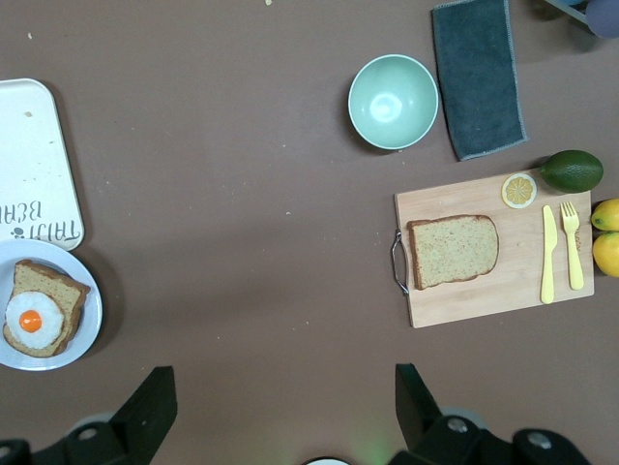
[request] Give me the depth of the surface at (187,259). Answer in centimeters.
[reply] I'd say 62.4 cm.
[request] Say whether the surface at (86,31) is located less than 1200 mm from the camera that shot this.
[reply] yes
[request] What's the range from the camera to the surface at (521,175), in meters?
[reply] About 0.616 m from the camera.
